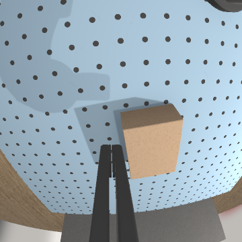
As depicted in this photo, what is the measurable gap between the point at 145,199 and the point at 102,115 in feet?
1.01

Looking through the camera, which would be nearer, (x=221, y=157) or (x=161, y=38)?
(x=161, y=38)

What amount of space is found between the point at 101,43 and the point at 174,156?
0.650ft

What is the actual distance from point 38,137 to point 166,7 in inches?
11.44

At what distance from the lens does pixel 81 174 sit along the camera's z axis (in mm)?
319

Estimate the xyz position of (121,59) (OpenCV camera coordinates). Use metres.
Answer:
(0.003, -0.079, 0.190)

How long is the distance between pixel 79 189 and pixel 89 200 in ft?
0.23

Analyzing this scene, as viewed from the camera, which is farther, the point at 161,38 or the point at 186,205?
the point at 186,205

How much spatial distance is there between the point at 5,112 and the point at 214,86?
35.7 centimetres

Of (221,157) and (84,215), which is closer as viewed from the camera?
(221,157)

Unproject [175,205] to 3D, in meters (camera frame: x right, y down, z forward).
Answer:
(0.195, 0.289, 0.462)

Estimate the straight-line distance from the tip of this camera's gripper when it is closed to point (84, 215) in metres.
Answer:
0.64

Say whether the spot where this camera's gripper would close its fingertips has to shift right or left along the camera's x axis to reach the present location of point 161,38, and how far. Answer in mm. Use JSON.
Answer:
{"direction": "right", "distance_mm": 63}

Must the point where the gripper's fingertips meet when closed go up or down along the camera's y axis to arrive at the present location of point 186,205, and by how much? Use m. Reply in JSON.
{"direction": "down", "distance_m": 0.368}

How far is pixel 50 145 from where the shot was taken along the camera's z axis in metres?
0.27

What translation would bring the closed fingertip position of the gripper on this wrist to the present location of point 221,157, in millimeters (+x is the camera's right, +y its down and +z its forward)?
(266, 69, 197)

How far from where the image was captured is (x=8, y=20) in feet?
0.45

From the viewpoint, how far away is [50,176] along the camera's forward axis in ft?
1.06

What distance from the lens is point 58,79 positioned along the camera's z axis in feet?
0.65

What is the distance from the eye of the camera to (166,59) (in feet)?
0.63

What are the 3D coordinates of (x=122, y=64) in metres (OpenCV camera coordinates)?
(0.003, -0.074, 0.194)

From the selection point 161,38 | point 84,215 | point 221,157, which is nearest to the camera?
point 161,38

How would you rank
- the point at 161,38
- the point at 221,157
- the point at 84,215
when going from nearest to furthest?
1. the point at 161,38
2. the point at 221,157
3. the point at 84,215

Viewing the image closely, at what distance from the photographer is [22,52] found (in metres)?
0.17

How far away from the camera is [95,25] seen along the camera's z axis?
0.530 feet

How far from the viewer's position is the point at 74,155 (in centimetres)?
28.3

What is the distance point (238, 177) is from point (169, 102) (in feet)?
1.48
